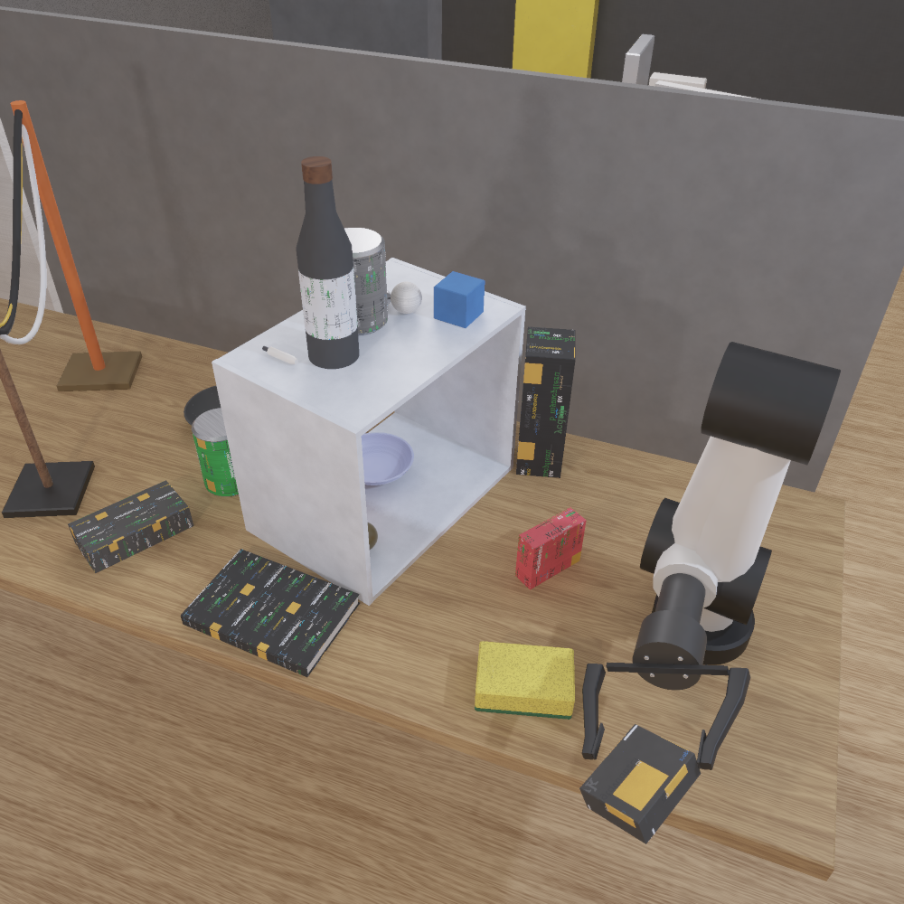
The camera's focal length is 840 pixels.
Operator: Work out how far the box near (545, 400) is from the camera's viewpoint.
Robot: In this image, the depth of the box near (545, 400) is roughly 116.0 centimetres.
Operator: Report the depth value at the plug near (280, 355).
Robot: Measured from the camera, the plug near (280, 355) is 97.7 centimetres away.
Operator: Which of the two, the spot at pixel (58, 400) or the block near (458, 299), is further from the camera?
Robot: Of the spot at pixel (58, 400) and the block near (458, 299), the camera is farther from the spot at pixel (58, 400).
Operator: Please compare the spot at pixel (638, 500) and the spot at pixel (450, 809) and say which is nearer to the camera.
Robot: When the spot at pixel (638, 500) and the spot at pixel (450, 809) are compared by distance to the camera, the closer is the spot at pixel (638, 500).
Operator: Is the spot at pixel (474, 303) more in the foreground than the spot at pixel (677, 782)?
Robot: No.
Operator: Depth reading at the spot at pixel (189, 10)?
Robot: The image puts the spot at pixel (189, 10) at a depth of 421.2 centimetres.
Operator: How far away does the spot at pixel (793, 863) sit from the point where this was shot?
Robot: In camera coordinates, the spot at pixel (793, 863) has a depth of 83.5 centimetres.
